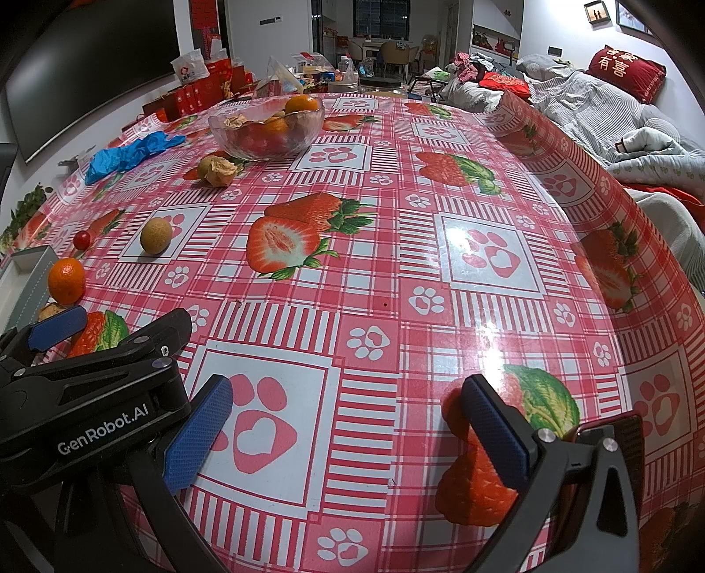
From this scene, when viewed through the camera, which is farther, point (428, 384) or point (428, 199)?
point (428, 199)

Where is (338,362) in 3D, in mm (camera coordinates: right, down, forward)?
(-3, 27, 121)

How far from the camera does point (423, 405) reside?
10.8 centimetres

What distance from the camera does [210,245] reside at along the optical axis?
6.66 inches

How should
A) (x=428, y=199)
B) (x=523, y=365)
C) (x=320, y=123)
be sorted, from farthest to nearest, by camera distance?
(x=320, y=123) → (x=428, y=199) → (x=523, y=365)

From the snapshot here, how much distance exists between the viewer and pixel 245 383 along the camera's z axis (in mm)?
114

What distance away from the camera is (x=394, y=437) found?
0.10m

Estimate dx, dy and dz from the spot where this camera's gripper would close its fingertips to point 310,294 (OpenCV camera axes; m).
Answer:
(-0.020, -0.040, 0.014)

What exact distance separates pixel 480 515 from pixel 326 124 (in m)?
0.41

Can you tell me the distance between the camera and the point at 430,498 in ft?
0.28

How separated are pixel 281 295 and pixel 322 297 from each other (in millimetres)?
22

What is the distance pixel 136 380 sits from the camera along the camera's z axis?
0.200 feet

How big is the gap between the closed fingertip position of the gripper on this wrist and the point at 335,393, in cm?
1.8

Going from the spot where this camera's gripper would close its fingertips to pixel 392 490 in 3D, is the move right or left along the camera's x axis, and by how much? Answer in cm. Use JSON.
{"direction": "right", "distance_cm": 1.8}

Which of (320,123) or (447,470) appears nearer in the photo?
(447,470)

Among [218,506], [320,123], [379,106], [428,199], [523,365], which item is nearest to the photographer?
[218,506]

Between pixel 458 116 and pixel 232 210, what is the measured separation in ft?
1.39

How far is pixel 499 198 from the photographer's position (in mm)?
205

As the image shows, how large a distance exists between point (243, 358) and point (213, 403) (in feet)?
0.11

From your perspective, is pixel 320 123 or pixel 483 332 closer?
pixel 483 332

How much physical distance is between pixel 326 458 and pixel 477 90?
88.69 inches

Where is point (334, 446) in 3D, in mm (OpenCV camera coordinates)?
(-5, 59, 99)

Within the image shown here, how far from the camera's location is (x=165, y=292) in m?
0.15

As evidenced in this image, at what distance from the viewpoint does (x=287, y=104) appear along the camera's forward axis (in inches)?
9.24

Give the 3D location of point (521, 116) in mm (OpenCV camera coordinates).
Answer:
(281, -297, 288)

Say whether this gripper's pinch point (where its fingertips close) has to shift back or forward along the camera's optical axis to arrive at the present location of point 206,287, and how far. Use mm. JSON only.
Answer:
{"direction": "forward", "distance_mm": 19}

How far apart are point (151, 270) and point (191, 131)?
1.249ft
